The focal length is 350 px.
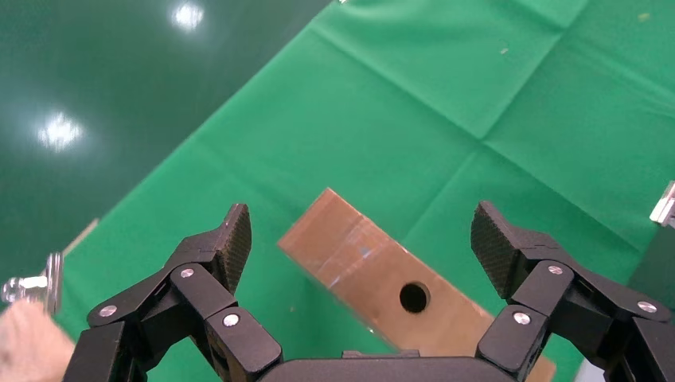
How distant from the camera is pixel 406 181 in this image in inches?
20.17

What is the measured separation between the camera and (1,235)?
45.3cm

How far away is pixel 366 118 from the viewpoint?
53.1 cm

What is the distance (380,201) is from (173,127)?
0.32m

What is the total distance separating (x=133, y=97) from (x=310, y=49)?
277mm

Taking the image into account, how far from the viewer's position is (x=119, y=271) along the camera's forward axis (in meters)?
0.45

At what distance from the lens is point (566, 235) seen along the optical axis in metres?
0.50

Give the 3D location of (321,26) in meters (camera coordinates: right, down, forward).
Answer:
(-0.027, -0.276, 0.564)

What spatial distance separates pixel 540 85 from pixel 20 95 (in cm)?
79.9

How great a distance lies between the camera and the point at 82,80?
1.684 ft

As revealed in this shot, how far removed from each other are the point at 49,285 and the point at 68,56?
1.110 feet

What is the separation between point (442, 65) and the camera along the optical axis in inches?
22.20

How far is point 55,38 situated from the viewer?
20.76 inches

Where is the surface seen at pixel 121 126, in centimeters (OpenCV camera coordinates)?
(-31.6, -10.1, 50.1)

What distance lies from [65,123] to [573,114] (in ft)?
2.54

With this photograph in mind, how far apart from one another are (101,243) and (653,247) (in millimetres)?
780

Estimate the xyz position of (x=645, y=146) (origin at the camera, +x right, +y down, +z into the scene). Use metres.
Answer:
(0.487, -0.078, 0.543)

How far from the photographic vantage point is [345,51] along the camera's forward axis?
0.56 metres
